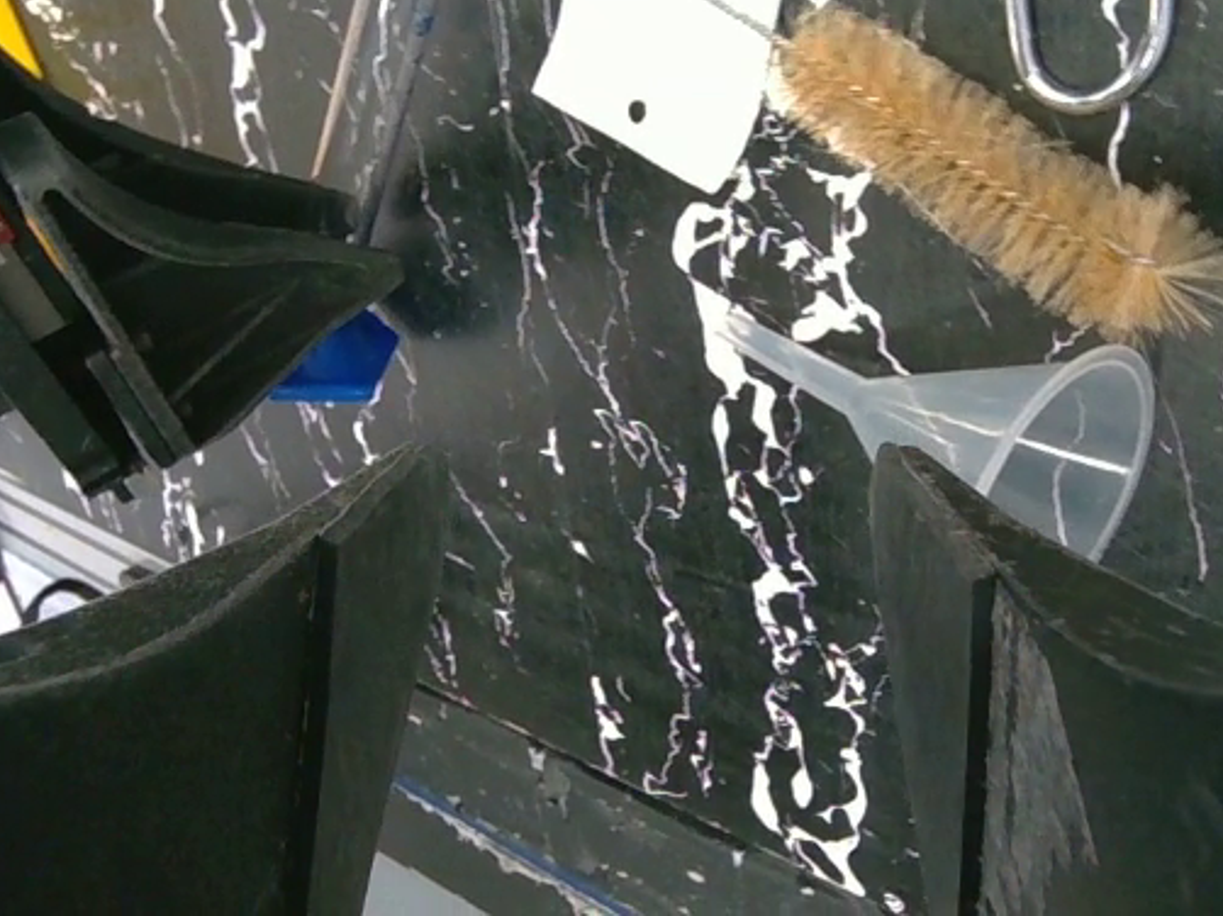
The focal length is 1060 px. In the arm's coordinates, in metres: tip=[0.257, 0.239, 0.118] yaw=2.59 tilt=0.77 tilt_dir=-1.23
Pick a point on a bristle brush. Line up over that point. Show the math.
Bristle brush: pixel (1097, 244)
Spot straight below the gripper: (957, 263)
Gap right in the picture: about 0.034 m
Gap up in the picture: about 0.016 m
Picture right, in the arm's axes = (cos(yaw), sin(yaw)) = (cos(2.59), sin(2.59)) = (-0.852, 0.524)
Picture up, in the arm's axes = (-sin(yaw), cos(yaw)) = (-0.524, -0.852)
Move = gap right * picture right + gap up * picture up = 0.034 * (-0.852, 0.524) + 0.016 * (-0.524, -0.852) = (-0.037, 0.004) m
New position = tip + move = (0.257, 0.239) + (-0.037, 0.004) = (0.220, 0.243) m
Distance to move = sqrt((-0.037)^2 + 0.004^2) = 0.037 m
Lined up before the move (within 0.02 m)? 0.037 >= 0.02, so no
